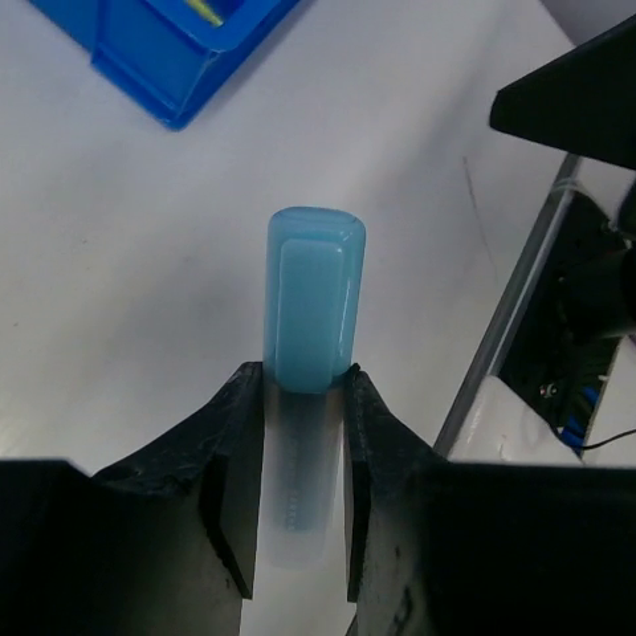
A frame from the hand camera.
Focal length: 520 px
Query: How far does the light blue cap extend at its longest?
a. 47 millimeters b. 99 millimeters c. 68 millimeters d. 143 millimeters
Result: a. 47 millimeters
Query: narrower than 43 millimeters, the light blue cap?
a. Yes b. No
Result: a. Yes
